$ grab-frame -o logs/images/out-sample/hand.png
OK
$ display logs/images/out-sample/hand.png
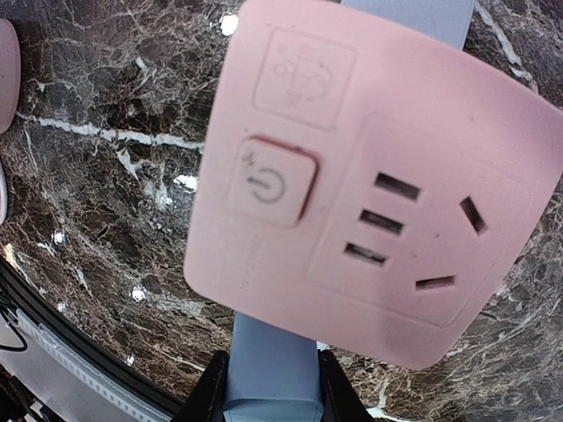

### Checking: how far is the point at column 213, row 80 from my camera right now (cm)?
The distance from the camera to the point at column 213, row 80 is 12.8 cm.

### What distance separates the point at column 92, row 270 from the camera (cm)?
From the lens, the point at column 92, row 270 is about 20.1 cm away.

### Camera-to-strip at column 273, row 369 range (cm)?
In camera coordinates, the strip at column 273, row 369 has a depth of 7.5 cm.

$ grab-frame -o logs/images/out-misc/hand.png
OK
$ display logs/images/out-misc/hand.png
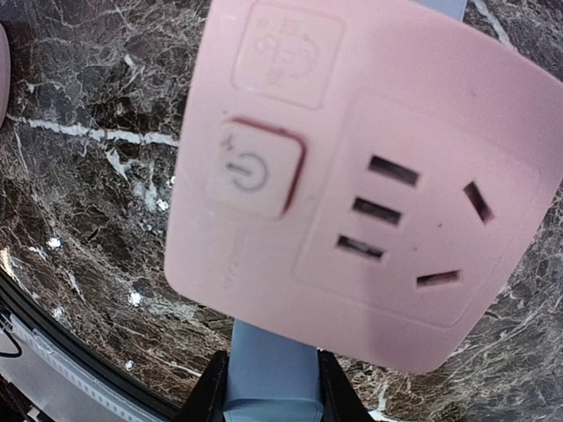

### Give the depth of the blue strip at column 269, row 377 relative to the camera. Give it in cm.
The picture puts the blue strip at column 269, row 377 at a depth of 7.2 cm.

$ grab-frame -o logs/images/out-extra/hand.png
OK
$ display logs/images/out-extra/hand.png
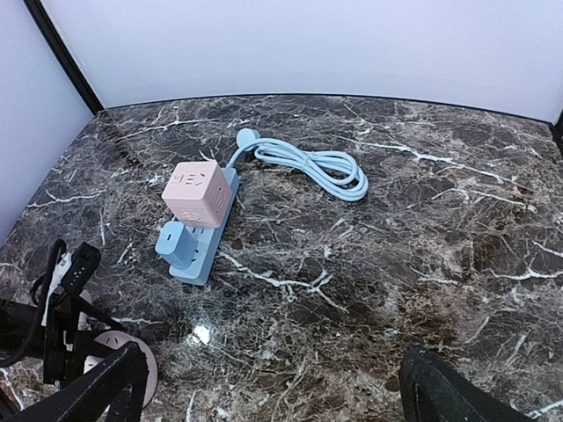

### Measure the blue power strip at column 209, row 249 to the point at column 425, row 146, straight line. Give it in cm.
distance from the blue power strip at column 209, row 249 to the point at column 425, row 146 is roughly 34.9 cm

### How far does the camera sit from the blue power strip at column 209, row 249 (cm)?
The blue power strip at column 209, row 249 sits 36.2 cm from the camera.

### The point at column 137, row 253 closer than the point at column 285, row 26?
yes

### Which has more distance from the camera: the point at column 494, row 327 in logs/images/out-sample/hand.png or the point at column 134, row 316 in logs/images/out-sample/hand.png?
Between the point at column 134, row 316 in logs/images/out-sample/hand.png and the point at column 494, row 327 in logs/images/out-sample/hand.png, the greater distance from the camera belongs to the point at column 134, row 316 in logs/images/out-sample/hand.png.

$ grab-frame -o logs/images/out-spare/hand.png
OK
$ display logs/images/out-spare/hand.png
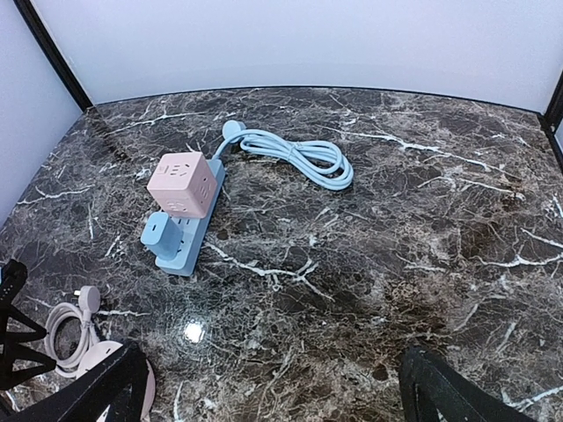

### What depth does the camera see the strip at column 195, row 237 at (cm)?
Relative to the camera, the strip at column 195, row 237 sits at a depth of 36.3 cm.

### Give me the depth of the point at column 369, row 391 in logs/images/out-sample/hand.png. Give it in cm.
The point at column 369, row 391 in logs/images/out-sample/hand.png appears at a camera distance of 17.8 cm.

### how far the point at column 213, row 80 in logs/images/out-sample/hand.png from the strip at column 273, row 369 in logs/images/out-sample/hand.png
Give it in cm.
Measured in 3D, the distance from the point at column 213, row 80 in logs/images/out-sample/hand.png to the strip at column 273, row 369 in logs/images/out-sample/hand.png is 12.0 cm.

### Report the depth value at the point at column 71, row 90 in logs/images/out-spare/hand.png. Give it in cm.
The depth of the point at column 71, row 90 in logs/images/out-spare/hand.png is 70.4 cm.

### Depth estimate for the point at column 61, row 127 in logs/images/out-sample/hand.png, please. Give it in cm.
The distance between the lens and the point at column 61, row 127 in logs/images/out-sample/hand.png is 16.1 cm.

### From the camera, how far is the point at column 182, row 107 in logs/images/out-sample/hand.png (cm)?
The point at column 182, row 107 in logs/images/out-sample/hand.png sits 13.7 cm from the camera.

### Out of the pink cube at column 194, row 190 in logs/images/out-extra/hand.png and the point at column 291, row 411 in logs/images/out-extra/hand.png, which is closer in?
Comparing how far the pink cube at column 194, row 190 in logs/images/out-extra/hand.png and the point at column 291, row 411 in logs/images/out-extra/hand.png are from the camera, the nearer is the point at column 291, row 411 in logs/images/out-extra/hand.png.

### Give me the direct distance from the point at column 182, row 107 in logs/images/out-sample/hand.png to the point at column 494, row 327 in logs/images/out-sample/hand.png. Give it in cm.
A straight line from the point at column 182, row 107 in logs/images/out-sample/hand.png to the point at column 494, row 327 in logs/images/out-sample/hand.png would be 21.3 cm long.

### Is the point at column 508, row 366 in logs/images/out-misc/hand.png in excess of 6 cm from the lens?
yes

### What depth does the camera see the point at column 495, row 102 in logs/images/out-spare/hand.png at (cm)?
The point at column 495, row 102 in logs/images/out-spare/hand.png has a depth from the camera of 45.5 cm.

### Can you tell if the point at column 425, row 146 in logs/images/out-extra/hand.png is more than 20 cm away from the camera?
yes

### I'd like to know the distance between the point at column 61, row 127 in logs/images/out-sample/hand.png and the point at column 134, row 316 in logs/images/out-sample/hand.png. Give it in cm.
In the real scene, the point at column 61, row 127 in logs/images/out-sample/hand.png and the point at column 134, row 316 in logs/images/out-sample/hand.png are separated by 14.8 cm, point to point.

